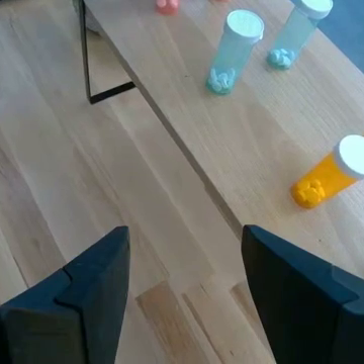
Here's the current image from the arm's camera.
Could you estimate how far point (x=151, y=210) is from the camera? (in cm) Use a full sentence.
Point (x=151, y=210) is at a depth of 37.6 cm.

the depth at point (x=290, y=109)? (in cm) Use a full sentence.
In this image, the depth of point (x=290, y=109) is roughly 28.2 cm.

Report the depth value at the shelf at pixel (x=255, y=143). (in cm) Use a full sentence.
The z-distance from the camera to the shelf at pixel (x=255, y=143) is 26.0 cm.

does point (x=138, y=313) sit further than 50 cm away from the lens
No.

